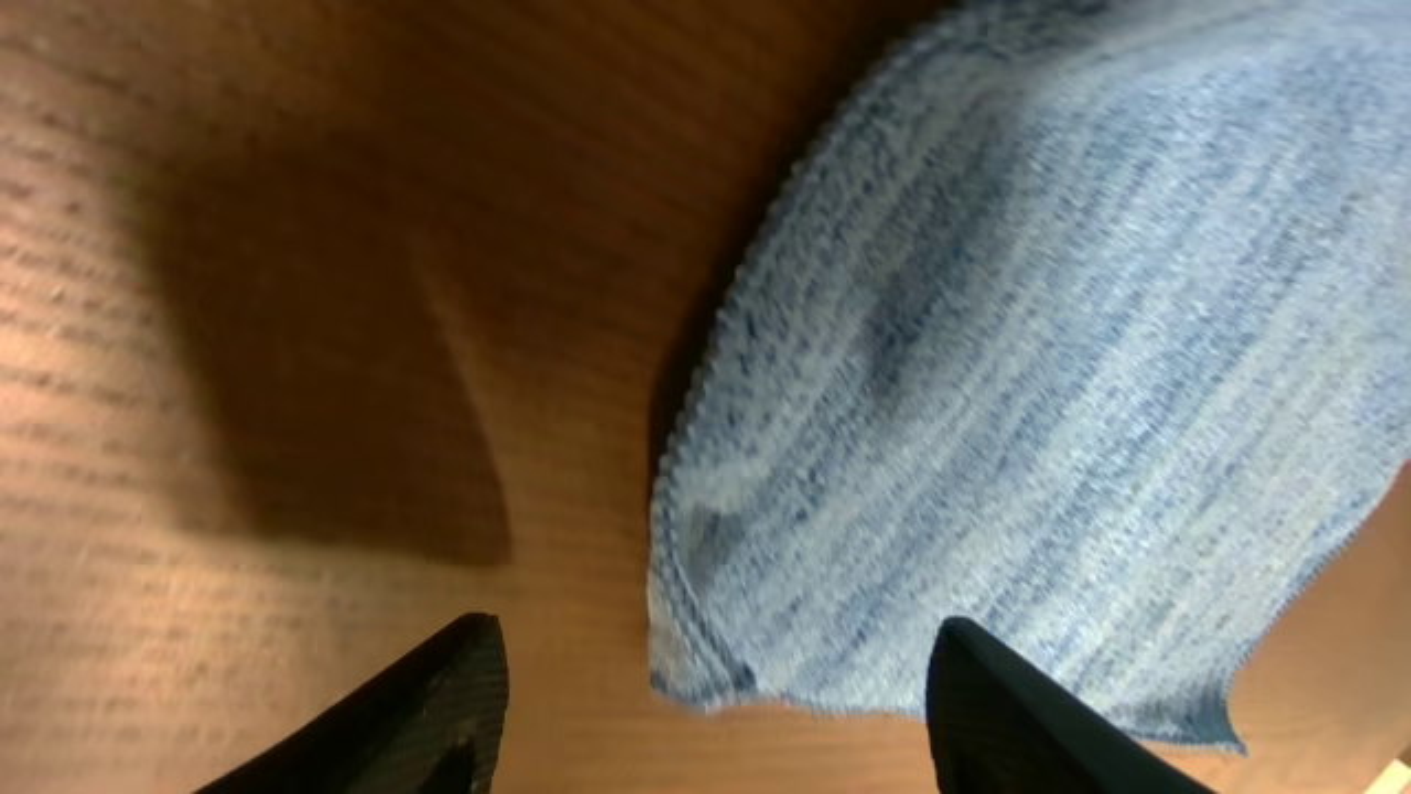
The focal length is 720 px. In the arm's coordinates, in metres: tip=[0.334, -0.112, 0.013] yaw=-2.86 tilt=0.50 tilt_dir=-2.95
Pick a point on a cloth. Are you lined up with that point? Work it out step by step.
Cloth: pixel (1046, 420)
Spot straight below the gripper: (629, 540)
Gap right in the image ≈ 0.092 m
Gap up in the image ≈ 0.001 m
Image right, in the arm's axes = (cos(yaw), sin(yaw)) = (cos(-2.86), sin(-2.86)) = (-0.961, -0.278)
Image up, in the arm's axes = (-sin(yaw), cos(yaw)) = (0.278, -0.961)
Move = gap right × image right + gap up × image up = 0.092 × (-0.961, -0.278) + 0.001 × (0.278, -0.961) = (-0.088, -0.027) m
New position = tip + move = (0.334, -0.112) + (-0.088, -0.027) = (0.246, -0.139) m
Length of the move = √((-0.088)² + (-0.027)²) = 0.092 m
Lined up (within 0.02 m)? 0.092 ≥ 0.02, so no
